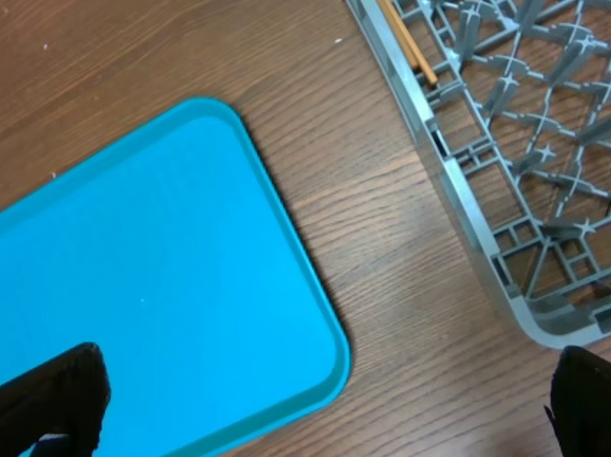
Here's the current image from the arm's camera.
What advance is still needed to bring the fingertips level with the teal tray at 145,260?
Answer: 31.5 centimeters
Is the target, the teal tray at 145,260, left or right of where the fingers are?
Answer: left
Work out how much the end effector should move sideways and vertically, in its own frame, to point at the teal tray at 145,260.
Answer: left by 17.9 centimeters and down by 17.2 centimeters
